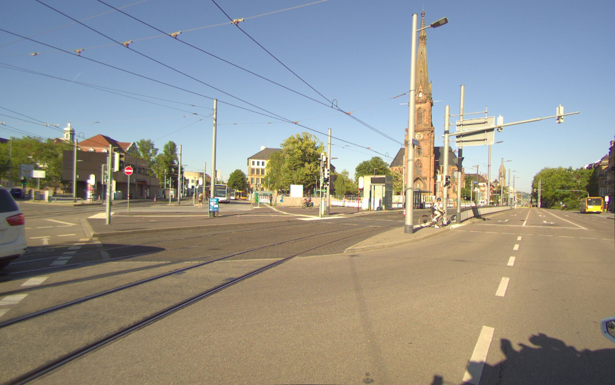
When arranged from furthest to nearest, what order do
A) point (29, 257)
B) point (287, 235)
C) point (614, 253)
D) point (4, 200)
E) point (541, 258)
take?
1. point (287, 235)
2. point (614, 253)
3. point (541, 258)
4. point (29, 257)
5. point (4, 200)

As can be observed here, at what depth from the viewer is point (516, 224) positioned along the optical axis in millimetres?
18980

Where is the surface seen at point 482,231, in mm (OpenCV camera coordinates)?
(7825, 1612, 14326)

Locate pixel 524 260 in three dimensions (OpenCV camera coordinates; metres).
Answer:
(5.26, 1.55, 7.73)

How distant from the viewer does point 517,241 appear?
1132 centimetres

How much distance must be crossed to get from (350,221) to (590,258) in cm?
1242

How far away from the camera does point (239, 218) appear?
17807 millimetres

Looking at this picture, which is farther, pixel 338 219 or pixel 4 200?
pixel 338 219

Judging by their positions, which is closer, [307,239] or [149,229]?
[307,239]

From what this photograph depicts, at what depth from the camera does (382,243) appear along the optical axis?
10071 millimetres

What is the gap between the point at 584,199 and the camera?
64549mm

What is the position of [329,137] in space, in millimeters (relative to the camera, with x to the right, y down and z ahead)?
(1722, -4859, 27885)

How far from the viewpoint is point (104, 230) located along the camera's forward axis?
11279mm

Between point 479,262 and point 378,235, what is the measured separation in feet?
14.1

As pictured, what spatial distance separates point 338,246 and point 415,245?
2.52m

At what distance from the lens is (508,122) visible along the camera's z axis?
17304 mm

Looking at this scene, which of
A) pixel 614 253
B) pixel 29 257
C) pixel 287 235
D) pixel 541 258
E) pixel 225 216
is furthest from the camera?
pixel 225 216

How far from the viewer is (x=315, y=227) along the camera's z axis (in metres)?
15.3

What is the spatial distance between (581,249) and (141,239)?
45.0ft

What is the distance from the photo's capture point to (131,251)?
8.16 m

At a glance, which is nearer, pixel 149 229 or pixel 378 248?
pixel 378 248

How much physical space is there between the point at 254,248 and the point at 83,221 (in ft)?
35.6

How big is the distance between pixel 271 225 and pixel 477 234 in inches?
365
